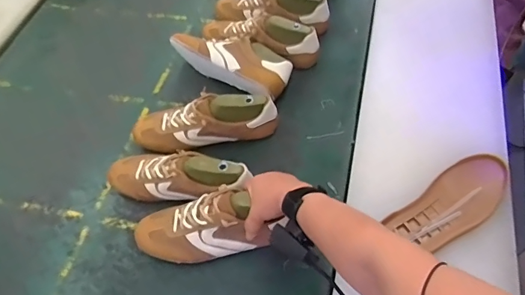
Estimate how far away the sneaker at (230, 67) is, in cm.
86.8
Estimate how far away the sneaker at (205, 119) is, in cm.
77.2
